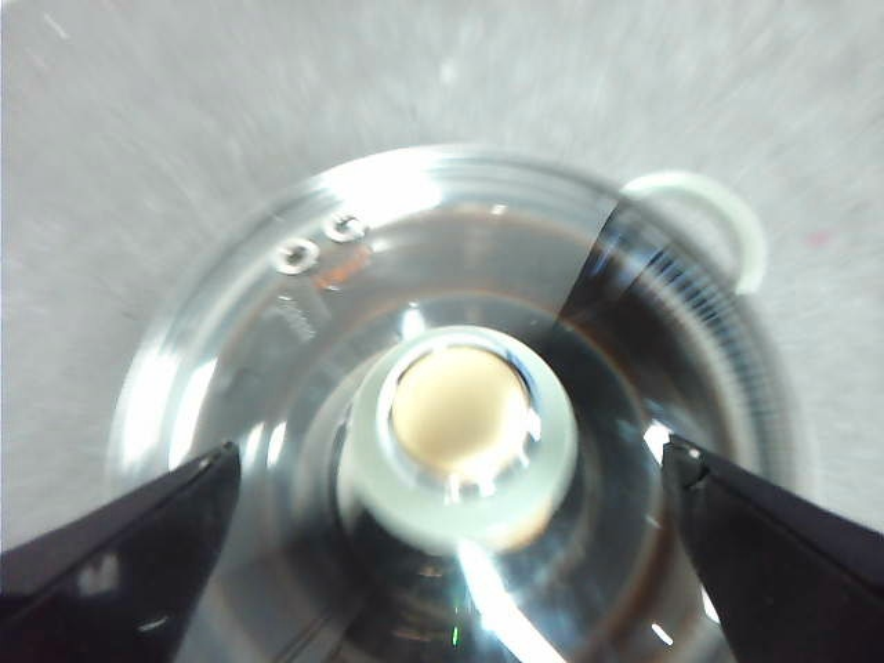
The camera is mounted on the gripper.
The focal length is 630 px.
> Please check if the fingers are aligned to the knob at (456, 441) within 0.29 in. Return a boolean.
False
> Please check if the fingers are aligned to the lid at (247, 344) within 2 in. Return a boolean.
False
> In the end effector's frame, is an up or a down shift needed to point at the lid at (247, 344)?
Down.
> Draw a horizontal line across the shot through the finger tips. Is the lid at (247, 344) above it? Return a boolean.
True.
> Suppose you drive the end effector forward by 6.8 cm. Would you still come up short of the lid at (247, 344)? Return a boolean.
True
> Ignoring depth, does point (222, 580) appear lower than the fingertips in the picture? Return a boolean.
True.
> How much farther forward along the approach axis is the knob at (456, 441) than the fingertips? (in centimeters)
3.7 cm.
